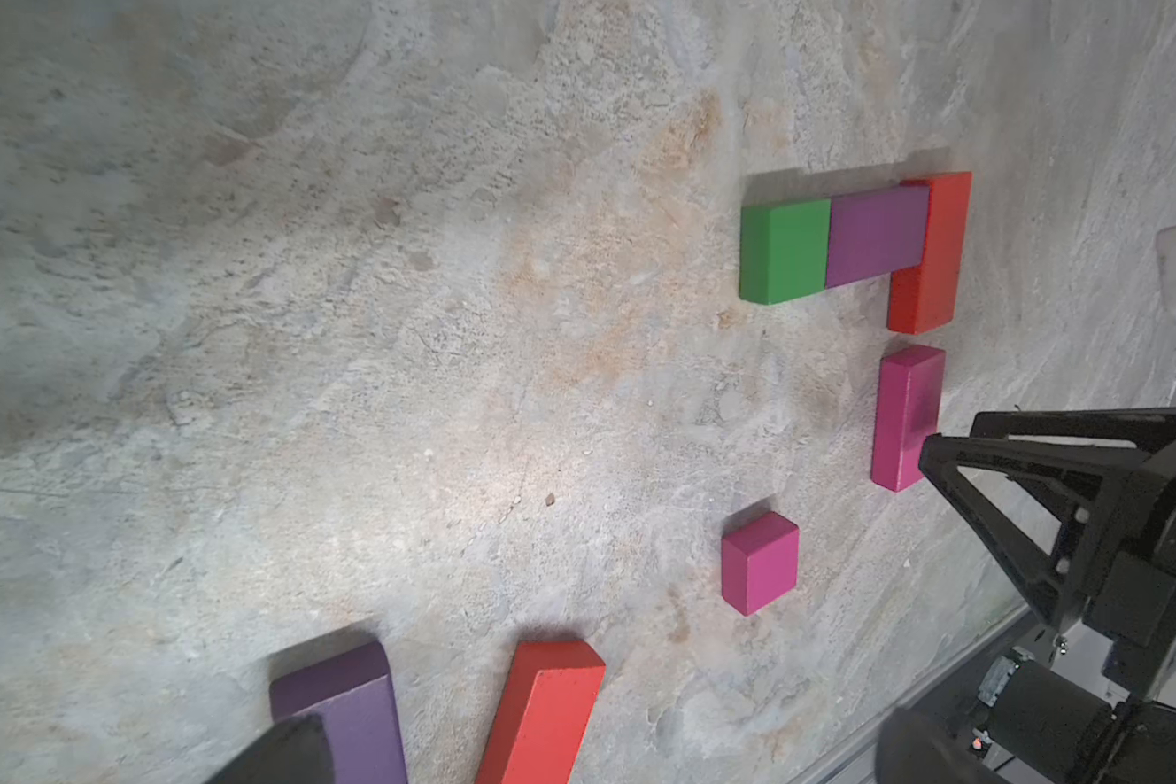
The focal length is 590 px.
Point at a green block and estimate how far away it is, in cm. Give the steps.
Location: (785, 233)
Edge pixels: (740, 250), (827, 252)
Size in the image = √((827 - 740)² + (252 - 250)²) = 87 px
Physical size ≈ 3.1 cm
Depth = focal length · physical size / size in the image = 590 · 3.1 / 87 = 21.0 cm
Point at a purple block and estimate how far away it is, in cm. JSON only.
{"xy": [342, 687], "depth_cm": 15.6}
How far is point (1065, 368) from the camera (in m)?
0.380
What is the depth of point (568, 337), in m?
0.179
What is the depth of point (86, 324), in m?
0.119
